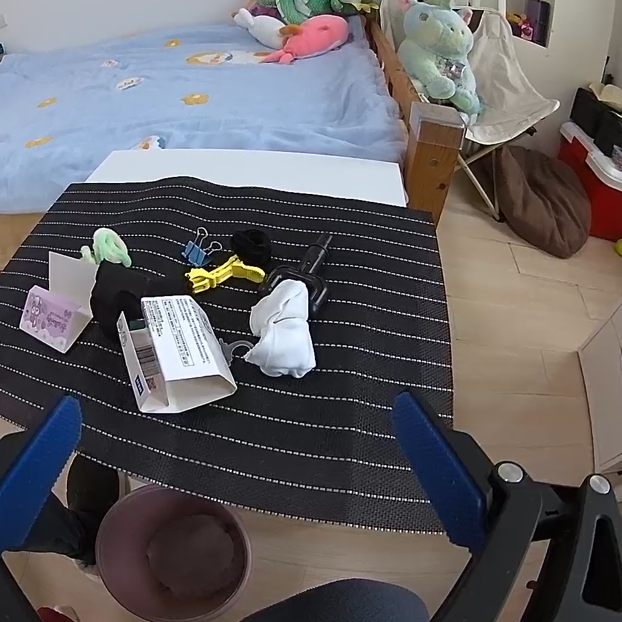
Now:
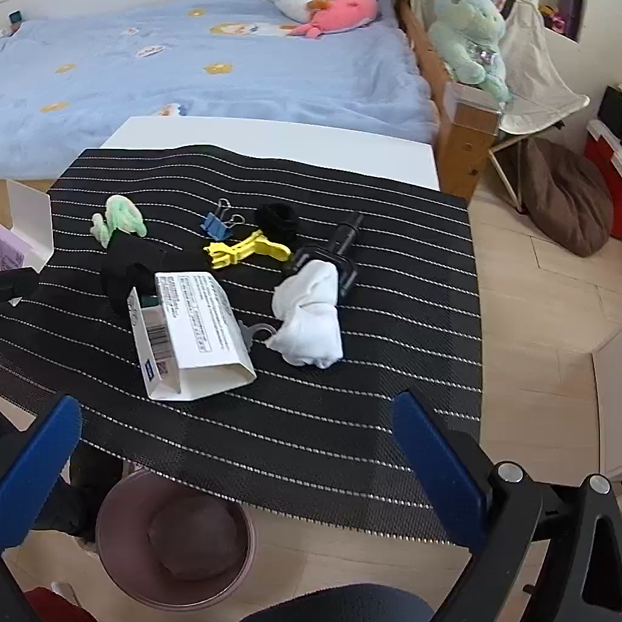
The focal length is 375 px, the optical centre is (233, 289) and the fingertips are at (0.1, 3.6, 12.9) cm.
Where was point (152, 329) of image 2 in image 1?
[140, 350]
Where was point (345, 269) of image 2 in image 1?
[315, 286]
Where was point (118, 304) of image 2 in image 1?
[108, 329]
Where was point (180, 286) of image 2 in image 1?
[163, 309]
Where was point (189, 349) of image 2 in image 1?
[174, 364]
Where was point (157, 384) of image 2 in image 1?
[147, 398]
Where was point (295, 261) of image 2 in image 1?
[269, 282]
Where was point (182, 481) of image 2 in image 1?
[173, 487]
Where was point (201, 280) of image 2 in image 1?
[183, 303]
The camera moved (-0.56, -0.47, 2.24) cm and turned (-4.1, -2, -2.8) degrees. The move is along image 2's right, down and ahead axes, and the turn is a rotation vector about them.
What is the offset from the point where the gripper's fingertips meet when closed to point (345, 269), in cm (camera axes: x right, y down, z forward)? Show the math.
Same point in image 1: (315, 286)
Lens distortion: too large to triangulate
Depth ~ 25.6 cm
Right of the camera ~ 7.9 cm
Down from the camera ~ -1.5 cm
From the fingertips = (right, down, depth) - fingertips = (7.9, -1.5, 25.6) - (0.1, 3.6, 12.9) = (7.8, -5.1, 12.7) cm
Between the fingers? no
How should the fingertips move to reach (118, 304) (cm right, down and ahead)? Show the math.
Same point in image 1: (108, 329)
Lens distortion: small
With the camera's turn undone = (108, 329) rotated by (4.1, 2, 2.8) degrees = (122, 296)
Shift in y = 296 - 304 = -8 px, too small to triangulate
Depth ~ 24.4 cm
Right of the camera ~ -7.7 cm
Down from the camera ~ 1.0 cm
From the fingertips = (right, down, depth) - fingertips = (-7.7, 1.0, 24.4) - (0.1, 3.6, 12.9) = (-7.8, -2.6, 11.5) cm
Between the fingers? no
